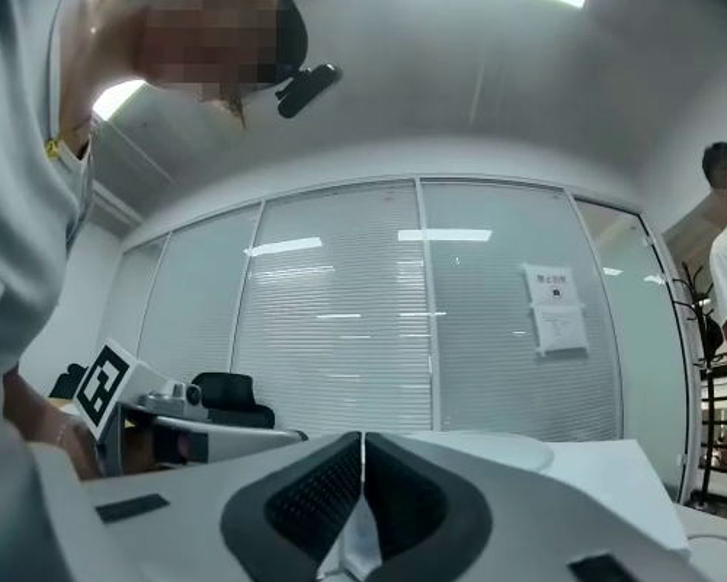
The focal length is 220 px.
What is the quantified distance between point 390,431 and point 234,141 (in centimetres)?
301.7

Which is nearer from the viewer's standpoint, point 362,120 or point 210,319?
point 210,319

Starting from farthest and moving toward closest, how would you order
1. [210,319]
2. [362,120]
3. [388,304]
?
[362,120]
[210,319]
[388,304]

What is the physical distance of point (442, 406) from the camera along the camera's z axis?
2.725 feet

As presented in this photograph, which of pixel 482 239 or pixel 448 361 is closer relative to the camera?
pixel 448 361

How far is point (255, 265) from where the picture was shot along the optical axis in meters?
1.32

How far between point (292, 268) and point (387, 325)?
64.0cm

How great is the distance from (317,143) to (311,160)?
244mm

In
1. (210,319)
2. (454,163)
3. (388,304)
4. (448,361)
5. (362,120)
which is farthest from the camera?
(362,120)

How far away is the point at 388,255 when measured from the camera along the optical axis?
1.18m

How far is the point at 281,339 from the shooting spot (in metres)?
1.08

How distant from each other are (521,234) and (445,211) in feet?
1.52

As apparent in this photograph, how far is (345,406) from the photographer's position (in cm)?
89.6

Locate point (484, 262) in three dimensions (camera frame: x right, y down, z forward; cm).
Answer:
(63.4, -16.2, 107.3)

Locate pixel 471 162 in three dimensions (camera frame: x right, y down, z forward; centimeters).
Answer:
(75.4, -93.5, 138.8)

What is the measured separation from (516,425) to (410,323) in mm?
680

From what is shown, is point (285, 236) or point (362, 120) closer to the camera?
point (285, 236)

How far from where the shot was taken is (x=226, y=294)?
4.150ft

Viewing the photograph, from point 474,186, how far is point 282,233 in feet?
4.18

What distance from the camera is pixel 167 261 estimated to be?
1.56 metres

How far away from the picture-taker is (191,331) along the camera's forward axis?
3.977 feet

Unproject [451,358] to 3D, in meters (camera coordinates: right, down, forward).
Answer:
(0.396, 0.297, 0.910)

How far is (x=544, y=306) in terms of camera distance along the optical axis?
0.92 metres
